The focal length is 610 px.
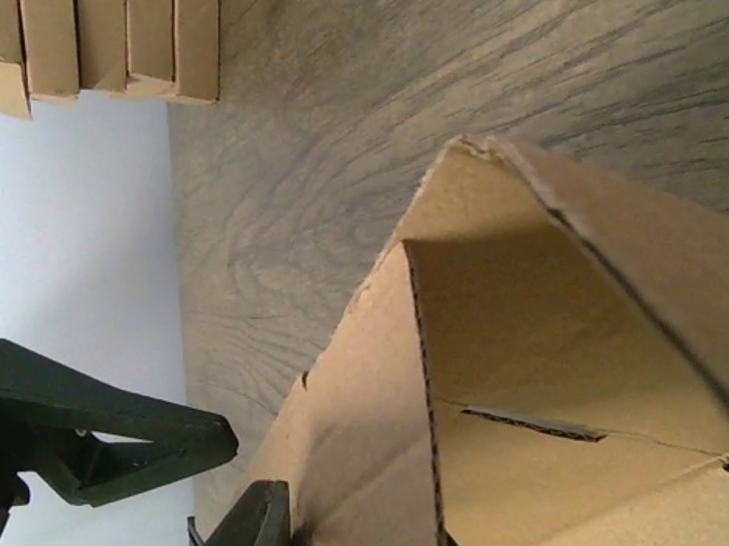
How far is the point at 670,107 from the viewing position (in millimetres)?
137

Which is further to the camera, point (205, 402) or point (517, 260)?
point (205, 402)

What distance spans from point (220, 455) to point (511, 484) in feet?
0.28

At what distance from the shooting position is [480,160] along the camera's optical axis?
0.07 m

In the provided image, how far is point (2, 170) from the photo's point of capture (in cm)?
61.4

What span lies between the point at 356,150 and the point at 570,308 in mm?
188

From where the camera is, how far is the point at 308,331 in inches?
12.77

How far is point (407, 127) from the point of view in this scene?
0.23 metres

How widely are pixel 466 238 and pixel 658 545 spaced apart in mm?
97

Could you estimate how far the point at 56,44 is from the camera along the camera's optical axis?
0.39 metres

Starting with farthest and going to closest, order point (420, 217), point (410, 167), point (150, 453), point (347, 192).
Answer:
point (347, 192) → point (410, 167) → point (150, 453) → point (420, 217)

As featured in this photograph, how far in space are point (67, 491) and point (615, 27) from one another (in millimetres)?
207

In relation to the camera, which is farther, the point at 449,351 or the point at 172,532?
the point at 172,532

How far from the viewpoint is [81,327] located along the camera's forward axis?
646 mm

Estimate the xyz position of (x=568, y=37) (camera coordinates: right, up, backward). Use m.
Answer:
(0.052, 0.060, -0.160)

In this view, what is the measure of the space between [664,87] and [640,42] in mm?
13

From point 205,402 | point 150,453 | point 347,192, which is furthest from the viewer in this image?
point 205,402

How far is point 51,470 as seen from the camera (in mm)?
181

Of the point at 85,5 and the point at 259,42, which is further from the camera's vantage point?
the point at 85,5

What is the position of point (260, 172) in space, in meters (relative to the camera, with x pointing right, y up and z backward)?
(-0.066, 0.063, -0.381)

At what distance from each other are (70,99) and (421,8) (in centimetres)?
29.7

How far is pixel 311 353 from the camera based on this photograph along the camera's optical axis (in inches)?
12.68

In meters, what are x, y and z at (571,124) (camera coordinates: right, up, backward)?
(0.053, 0.038, -0.161)
